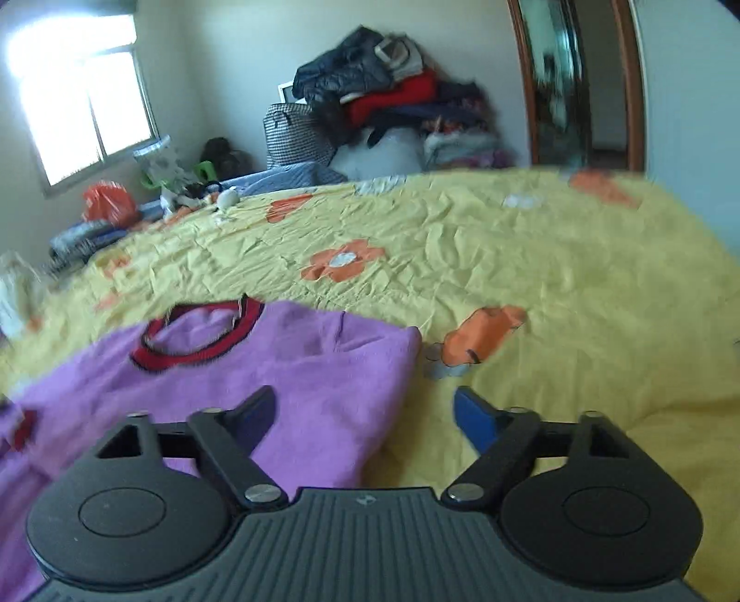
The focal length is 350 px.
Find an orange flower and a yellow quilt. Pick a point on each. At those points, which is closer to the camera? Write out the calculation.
Orange flower: pixel (340, 264), depth ≈ 39.3 cm
Yellow quilt: pixel (628, 291), depth ≈ 23.6 cm
Comparison: 23.6 < 39.3
Closer: yellow quilt
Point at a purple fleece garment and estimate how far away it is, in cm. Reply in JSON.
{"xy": [337, 371], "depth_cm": 24.1}
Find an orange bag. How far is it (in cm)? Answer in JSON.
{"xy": [109, 201], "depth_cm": 129.1}
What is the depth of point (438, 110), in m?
1.686
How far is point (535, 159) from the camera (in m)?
1.998
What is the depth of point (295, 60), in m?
2.089
